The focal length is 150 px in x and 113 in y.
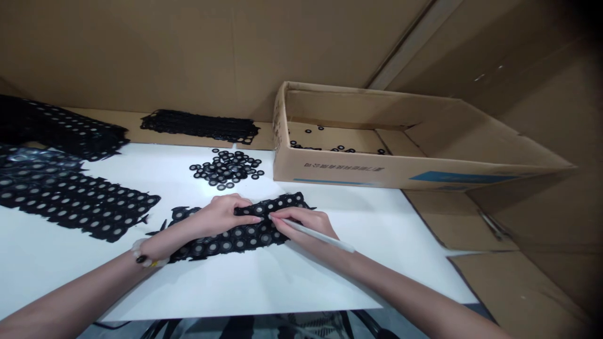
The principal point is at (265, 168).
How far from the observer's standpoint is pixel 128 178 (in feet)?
1.02

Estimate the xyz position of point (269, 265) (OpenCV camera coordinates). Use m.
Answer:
(0.006, 0.209, 0.238)

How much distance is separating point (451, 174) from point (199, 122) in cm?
60.3

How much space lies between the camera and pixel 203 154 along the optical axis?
383mm

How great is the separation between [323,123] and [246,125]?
0.25 meters

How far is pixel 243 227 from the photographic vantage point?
25.9 centimetres

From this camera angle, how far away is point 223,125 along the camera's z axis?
45.8 cm

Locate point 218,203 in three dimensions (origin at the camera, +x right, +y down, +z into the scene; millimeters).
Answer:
(-74, 73, 229)

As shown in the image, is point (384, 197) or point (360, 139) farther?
point (360, 139)

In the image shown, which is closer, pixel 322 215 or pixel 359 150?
pixel 322 215

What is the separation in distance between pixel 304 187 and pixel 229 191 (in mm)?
174

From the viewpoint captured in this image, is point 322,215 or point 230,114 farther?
point 230,114

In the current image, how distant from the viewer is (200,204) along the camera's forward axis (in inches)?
11.57

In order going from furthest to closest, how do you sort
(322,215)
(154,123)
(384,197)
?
(154,123) → (384,197) → (322,215)

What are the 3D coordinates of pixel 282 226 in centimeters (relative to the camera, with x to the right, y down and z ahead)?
(2.6, 12.0, 23.1)

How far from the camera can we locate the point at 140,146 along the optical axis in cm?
37.6

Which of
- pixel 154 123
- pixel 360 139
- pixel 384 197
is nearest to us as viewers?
pixel 384 197

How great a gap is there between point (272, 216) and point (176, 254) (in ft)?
0.56

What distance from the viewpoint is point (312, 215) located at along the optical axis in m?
0.21

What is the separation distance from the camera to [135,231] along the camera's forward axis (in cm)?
25.2

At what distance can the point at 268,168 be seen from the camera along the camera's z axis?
14.74 inches

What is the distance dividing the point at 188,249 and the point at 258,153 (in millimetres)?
302

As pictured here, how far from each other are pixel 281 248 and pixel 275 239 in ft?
0.07
